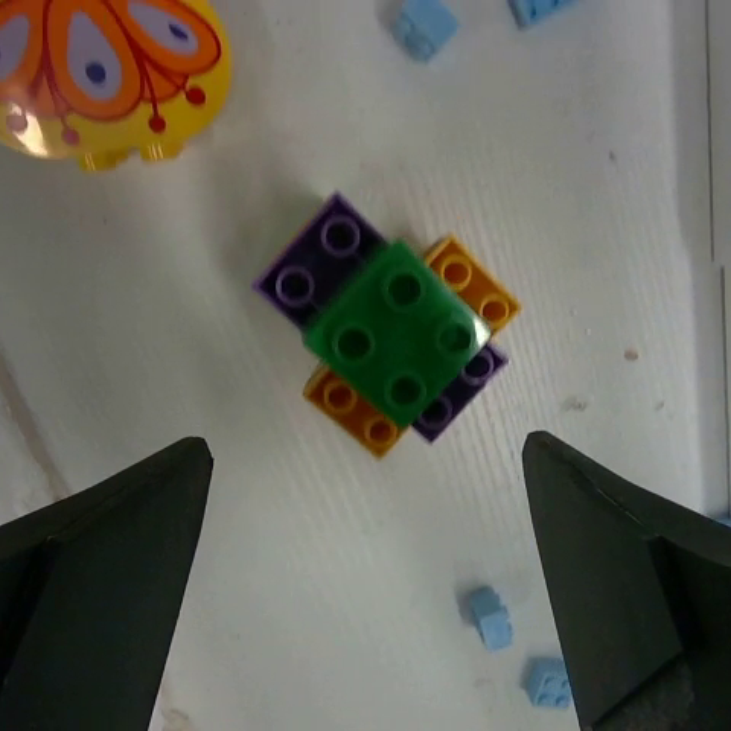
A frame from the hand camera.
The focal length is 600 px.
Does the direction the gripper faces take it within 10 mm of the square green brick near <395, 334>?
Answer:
no
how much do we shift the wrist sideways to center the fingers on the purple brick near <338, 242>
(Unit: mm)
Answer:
left 6 mm
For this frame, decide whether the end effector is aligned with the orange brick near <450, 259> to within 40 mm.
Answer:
yes
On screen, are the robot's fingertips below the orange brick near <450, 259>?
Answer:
yes
